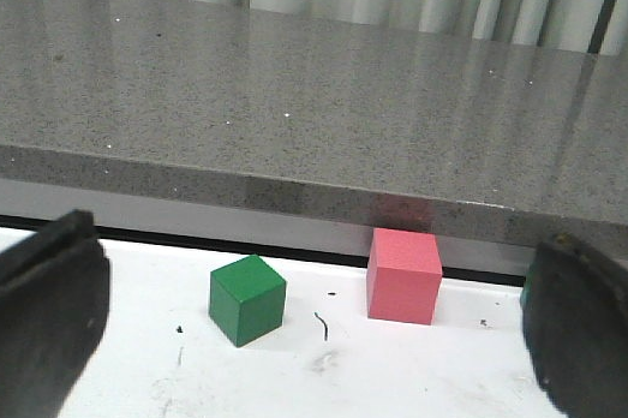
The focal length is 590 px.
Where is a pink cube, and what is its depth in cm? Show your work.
Position in the image: (405, 273)
Edge pixels: (398, 321), (409, 232)
Span in pixels = √((409 - 398)² + (321 - 232)²) = 90 px
True span ≈ 8.1 cm
Depth = focal length × true span / span in pixels = 590 × 8.1 / 90 = 53.1 cm
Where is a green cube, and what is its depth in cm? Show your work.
Position in the image: (247, 293)
Edge pixels: (212, 316), (283, 279)
Span in pixels = √((283 - 212)² + (316 - 279)²) = 80 px
True span ≈ 7.1 cm
Depth = focal length × true span / span in pixels = 590 × 7.1 / 80 = 52.4 cm
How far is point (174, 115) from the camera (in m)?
0.667
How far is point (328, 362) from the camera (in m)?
0.497
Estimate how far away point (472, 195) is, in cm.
58.7
